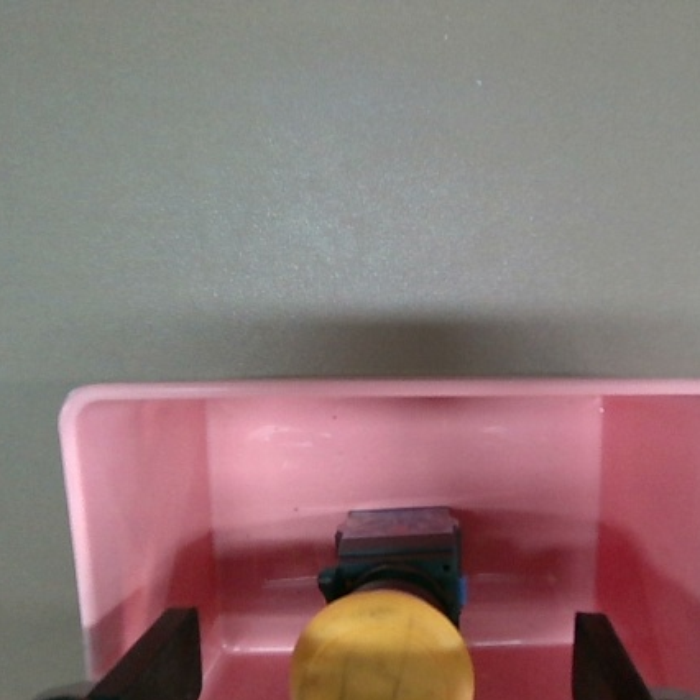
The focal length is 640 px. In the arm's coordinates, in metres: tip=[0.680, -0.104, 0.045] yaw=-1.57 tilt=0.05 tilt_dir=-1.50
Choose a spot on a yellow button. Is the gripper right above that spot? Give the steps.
Yellow button: pixel (382, 664)
Going straight down, the gripper lands at: (392, 628)
Error right in the image: about -0.002 m
Error up in the image: about 0.011 m (as if seen from straight overhead; perspective puts the point's pixel below the landing spot)
Image right, in the arm's axes = (cos(yaw), sin(yaw)) = (cos(-1.57), sin(-1.57)) = (0.001, -1.000)
Image up, in the arm's axes = (-sin(yaw), cos(yaw)) = (1.000, 0.001)
Move = error right * image right + error up * image up = -0.002 * (0.001, -1.000) + 0.011 * (1.000, 0.001) = (0.011, 0.002) m
Target = tip + move = (0.680, -0.104) + (0.011, 0.002) = (0.691, -0.102) m
Length of the move = sqrt(0.011^2 + 0.002^2) = 0.011 m
Lined up (within 0.02 m)? 0.011 < 0.02, so yes
